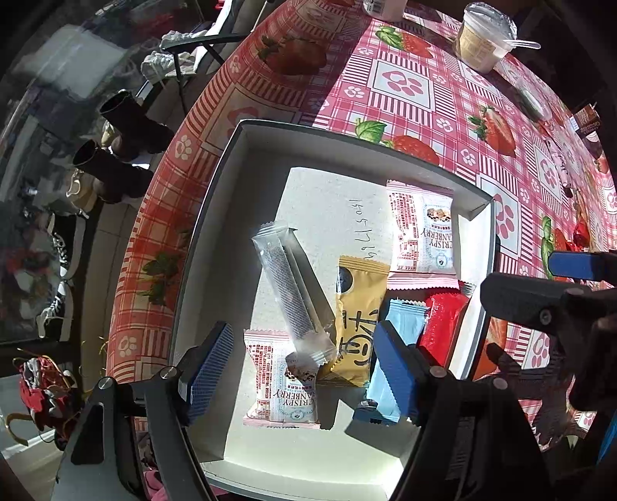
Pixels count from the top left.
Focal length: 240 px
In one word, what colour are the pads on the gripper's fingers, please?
Blue
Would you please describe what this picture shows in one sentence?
A gripper with black fingers is held over an open box of small snack packets, which sits on a table covered with a red and white strawberry-patterned cloth.
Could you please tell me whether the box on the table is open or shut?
The box is open.
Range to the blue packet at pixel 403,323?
approx. 152 millimeters
